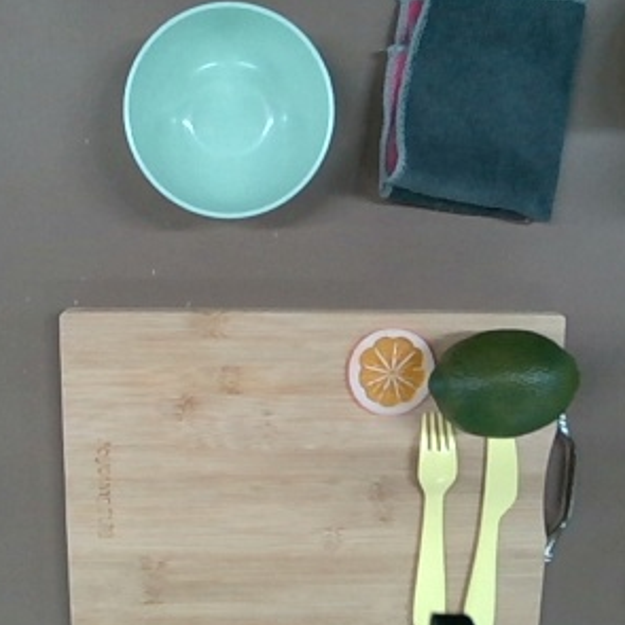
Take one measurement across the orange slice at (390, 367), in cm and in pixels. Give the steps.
Actual span ≈ 5.7 cm
Edge pixels: (390, 329), (390, 414)
Span in the image = 414 - 329 = 85 px
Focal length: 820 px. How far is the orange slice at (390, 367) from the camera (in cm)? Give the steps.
Depth = focal length · actual span / span in the image = 820 · 5.7 / 85 = 55.0 cm
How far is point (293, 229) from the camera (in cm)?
53.6
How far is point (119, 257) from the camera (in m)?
0.54
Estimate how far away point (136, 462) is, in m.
0.55
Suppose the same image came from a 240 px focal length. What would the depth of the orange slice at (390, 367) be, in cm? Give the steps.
Depth = focal length · actual span / span in the image = 240 · 5.7 / 85 = 16.1 cm
